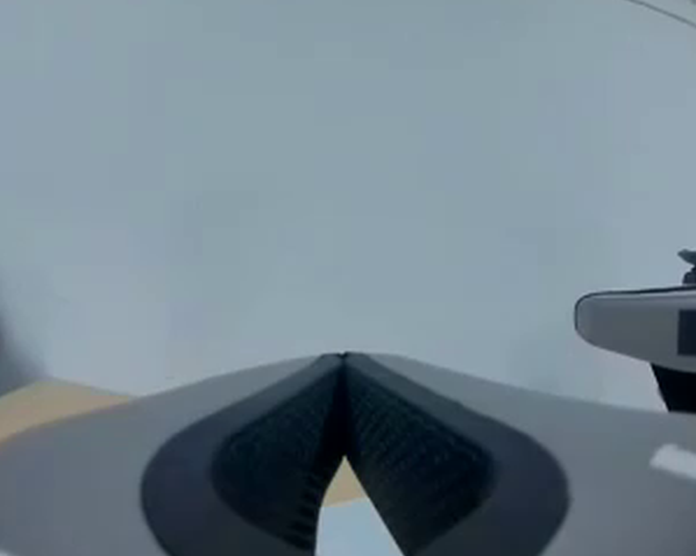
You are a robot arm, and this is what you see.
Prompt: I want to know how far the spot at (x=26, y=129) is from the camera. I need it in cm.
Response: About 73.1 centimetres

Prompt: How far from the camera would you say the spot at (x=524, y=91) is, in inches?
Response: About 33.8 inches

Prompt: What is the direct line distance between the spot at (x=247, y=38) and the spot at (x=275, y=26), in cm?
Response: About 8.5 centimetres

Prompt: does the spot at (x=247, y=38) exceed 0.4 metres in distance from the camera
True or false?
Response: True

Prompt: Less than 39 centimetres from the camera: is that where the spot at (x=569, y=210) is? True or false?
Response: False

